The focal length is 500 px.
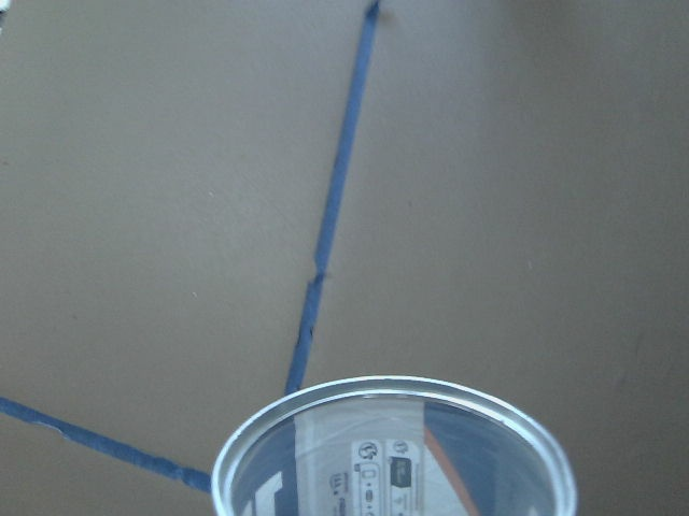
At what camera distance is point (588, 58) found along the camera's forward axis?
0.28m

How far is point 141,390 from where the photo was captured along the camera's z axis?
12.96 inches

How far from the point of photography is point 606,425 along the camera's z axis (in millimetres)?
231

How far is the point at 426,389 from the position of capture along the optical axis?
16.3 cm

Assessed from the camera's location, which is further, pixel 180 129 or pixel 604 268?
pixel 180 129

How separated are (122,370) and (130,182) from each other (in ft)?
0.46

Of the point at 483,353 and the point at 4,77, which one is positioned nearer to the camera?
the point at 483,353

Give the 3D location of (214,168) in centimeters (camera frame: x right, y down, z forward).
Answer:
(-9.2, -6.6, 35.4)

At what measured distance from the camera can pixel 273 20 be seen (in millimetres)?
366

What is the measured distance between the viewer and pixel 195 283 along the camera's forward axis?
0.34 m

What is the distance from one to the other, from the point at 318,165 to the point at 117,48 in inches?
9.18

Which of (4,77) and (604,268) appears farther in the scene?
(4,77)

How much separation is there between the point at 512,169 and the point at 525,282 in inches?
2.53

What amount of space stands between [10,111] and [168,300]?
27.6cm

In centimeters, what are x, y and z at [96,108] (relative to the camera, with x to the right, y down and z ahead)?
(-20.6, -12.7, 41.5)

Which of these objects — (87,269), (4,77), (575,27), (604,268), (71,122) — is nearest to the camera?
(604,268)

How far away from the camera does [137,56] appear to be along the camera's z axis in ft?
1.35

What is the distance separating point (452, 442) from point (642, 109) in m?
0.21

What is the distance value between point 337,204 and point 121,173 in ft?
0.61

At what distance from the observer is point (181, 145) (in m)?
0.37

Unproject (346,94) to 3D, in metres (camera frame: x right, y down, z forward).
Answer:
(0.001, -0.110, 0.329)

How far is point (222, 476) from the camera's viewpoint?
0.14 m

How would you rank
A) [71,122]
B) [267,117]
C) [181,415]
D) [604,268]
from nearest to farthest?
[604,268] → [181,415] → [267,117] → [71,122]
